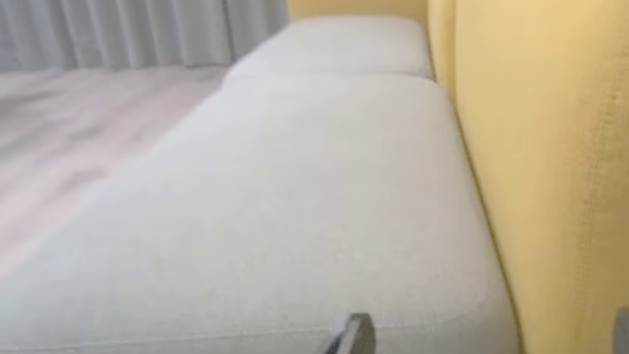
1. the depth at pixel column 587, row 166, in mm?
Pixel column 587, row 166 sits about 443 millimeters away.
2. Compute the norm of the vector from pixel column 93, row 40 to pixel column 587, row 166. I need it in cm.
Somewhere around 385.3 centimeters.
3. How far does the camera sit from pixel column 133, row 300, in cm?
I'd say 64.7 centimeters.
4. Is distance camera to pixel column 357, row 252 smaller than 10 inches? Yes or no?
No
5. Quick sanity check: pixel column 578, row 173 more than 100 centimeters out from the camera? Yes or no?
No
